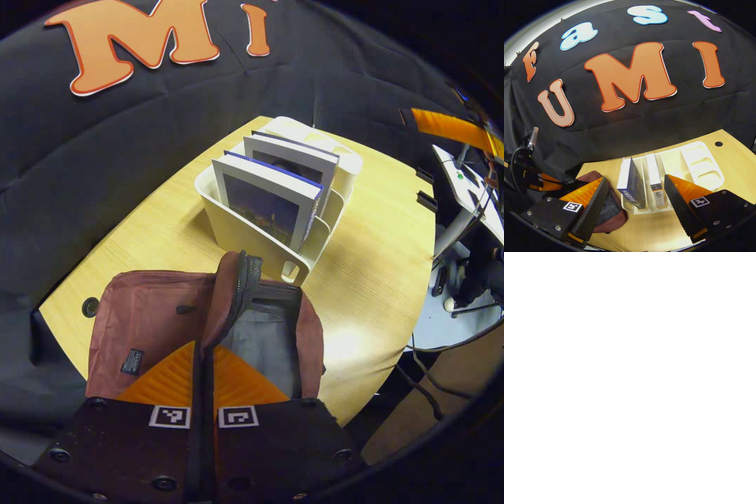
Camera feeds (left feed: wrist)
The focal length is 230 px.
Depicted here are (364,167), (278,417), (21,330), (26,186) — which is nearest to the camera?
(278,417)

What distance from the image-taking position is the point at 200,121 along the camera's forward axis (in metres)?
0.525

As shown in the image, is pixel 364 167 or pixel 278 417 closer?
pixel 278 417

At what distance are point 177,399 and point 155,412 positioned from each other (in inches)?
0.68

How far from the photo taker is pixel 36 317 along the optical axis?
370mm

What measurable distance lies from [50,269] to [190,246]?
35.5 centimetres

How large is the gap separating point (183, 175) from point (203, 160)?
9.0cm

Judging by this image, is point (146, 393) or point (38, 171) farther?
point (38, 171)

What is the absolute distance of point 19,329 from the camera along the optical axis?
0.916 ft

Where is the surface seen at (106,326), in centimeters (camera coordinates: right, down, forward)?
(-23.7, 14.6, 29.8)

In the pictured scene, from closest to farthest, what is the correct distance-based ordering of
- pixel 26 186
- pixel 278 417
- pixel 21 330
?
pixel 278 417
pixel 26 186
pixel 21 330

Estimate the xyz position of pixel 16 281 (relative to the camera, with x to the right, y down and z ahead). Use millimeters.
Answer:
(-495, 73, 274)

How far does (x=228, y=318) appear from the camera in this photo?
0.146 meters

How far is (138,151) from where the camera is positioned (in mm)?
409

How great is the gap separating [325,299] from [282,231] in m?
0.197

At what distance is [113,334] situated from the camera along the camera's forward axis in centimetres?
29.5

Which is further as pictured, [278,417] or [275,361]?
[275,361]

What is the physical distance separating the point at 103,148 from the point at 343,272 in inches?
22.54

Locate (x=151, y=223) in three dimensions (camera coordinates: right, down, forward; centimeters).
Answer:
(-25.6, -8.7, 53.6)

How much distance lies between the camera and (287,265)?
38.7 cm

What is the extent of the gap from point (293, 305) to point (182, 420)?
34.4 cm

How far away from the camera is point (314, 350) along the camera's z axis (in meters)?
0.346

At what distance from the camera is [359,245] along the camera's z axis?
502mm
